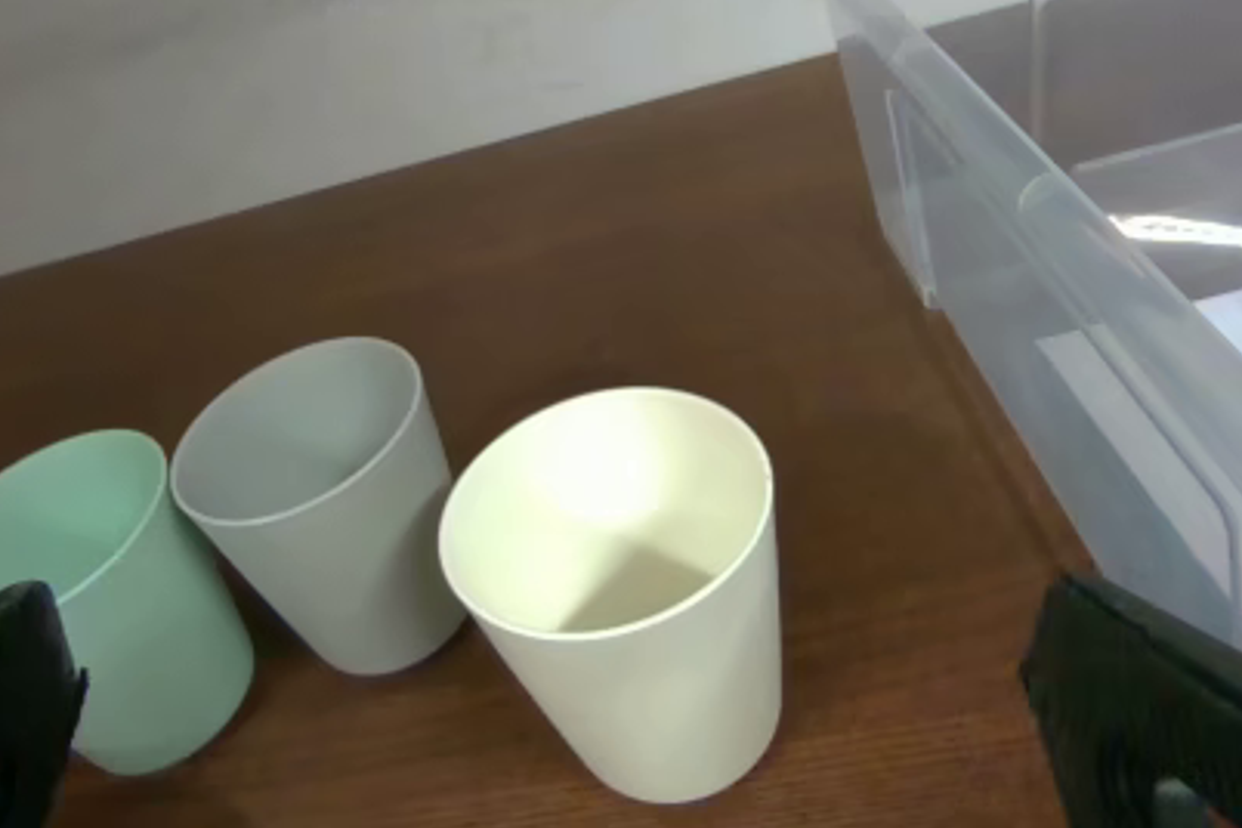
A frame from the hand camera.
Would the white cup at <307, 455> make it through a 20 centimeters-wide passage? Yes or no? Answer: yes
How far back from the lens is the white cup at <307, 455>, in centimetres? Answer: 33.2
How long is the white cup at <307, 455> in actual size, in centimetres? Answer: 10.1
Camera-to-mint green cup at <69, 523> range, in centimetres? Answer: 32.5
